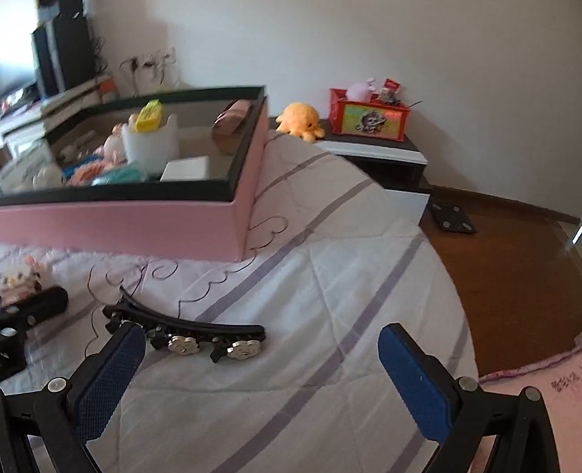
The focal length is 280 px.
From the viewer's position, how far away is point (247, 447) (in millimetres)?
92

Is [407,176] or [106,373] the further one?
[407,176]

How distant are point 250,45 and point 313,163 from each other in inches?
43.39

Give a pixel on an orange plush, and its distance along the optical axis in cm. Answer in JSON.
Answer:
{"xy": [304, 120], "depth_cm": 100.4}

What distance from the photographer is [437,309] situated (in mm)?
149

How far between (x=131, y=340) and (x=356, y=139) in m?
1.158

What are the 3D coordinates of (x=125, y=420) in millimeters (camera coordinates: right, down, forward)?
(-75, 86, 92)

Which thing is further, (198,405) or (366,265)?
(366,265)

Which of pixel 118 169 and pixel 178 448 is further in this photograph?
pixel 118 169

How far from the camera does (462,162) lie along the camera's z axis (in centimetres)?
140.9

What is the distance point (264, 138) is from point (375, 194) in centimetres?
12.8

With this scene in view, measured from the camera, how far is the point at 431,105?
3.939 ft

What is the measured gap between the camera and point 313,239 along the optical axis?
0.619ft

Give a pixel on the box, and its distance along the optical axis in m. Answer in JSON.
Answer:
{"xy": [120, 222], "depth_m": 0.153}

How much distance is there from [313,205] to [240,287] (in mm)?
92

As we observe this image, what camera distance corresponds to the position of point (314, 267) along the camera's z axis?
0.170 meters

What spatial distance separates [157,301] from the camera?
14.6 centimetres

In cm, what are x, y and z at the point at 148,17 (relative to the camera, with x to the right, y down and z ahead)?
(-61.5, -102.9, 86.6)

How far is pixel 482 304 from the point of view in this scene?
39.95 inches
